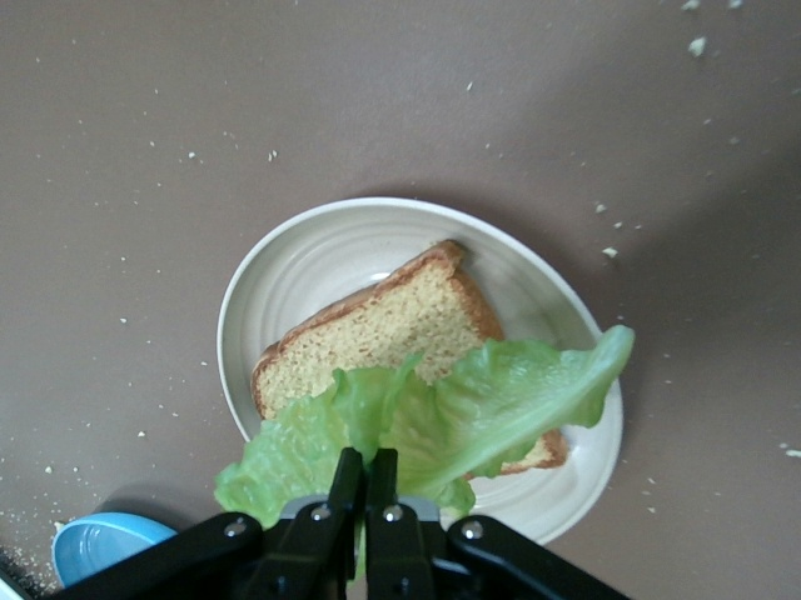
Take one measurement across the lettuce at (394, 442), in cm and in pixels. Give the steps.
True size ≈ 13.1 cm
Edge pixels: (217, 477), (604, 402)
Size in pixels = √((604 − 217)² + (477 − 402)²) = 394 px
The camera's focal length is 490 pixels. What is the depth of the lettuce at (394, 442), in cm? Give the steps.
Depth = focal length × true size / size in pixels = 490 × 13.1 / 394 = 16.3 cm
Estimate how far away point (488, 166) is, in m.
0.203
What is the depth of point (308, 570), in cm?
9.1
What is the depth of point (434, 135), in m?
0.205
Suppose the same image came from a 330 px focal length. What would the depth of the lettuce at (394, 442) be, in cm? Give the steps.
Depth = focal length × true size / size in pixels = 330 × 13.1 / 394 = 11.0 cm
